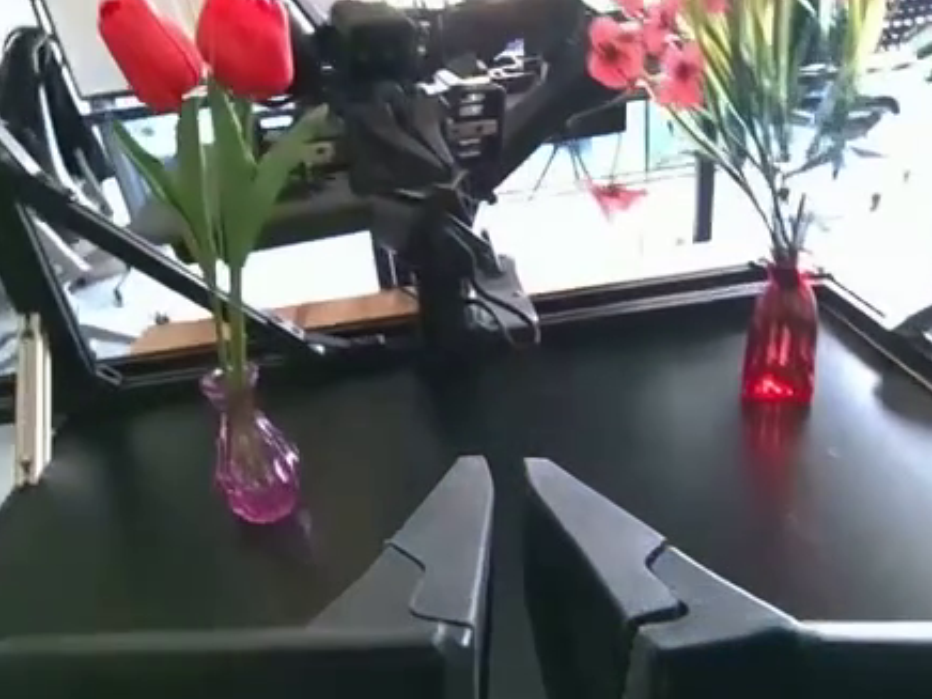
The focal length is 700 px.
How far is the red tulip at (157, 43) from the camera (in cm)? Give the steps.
Actual size: about 2.9 cm
Opposite edges: (120, 66), (179, 30)
Size in pixels = sqrt((179 - 120)^2 + (66 - 30)^2) = 69 px
Distance from the camera = focal length * actual size / size in pixels = 700 * 2.9 / 69 = 29.4 cm
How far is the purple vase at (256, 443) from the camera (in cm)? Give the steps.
Actual size: about 4.8 cm
Opposite edges: (216, 450), (288, 438)
Size in pixels = sqrt((288 - 216)^2 + (450 - 438)^2) = 73 px
Distance from the camera = focal length * actual size / size in pixels = 700 * 4.8 / 73 = 46.0 cm
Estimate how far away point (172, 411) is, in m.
0.648
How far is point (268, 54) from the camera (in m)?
0.325
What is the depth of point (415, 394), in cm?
61.9
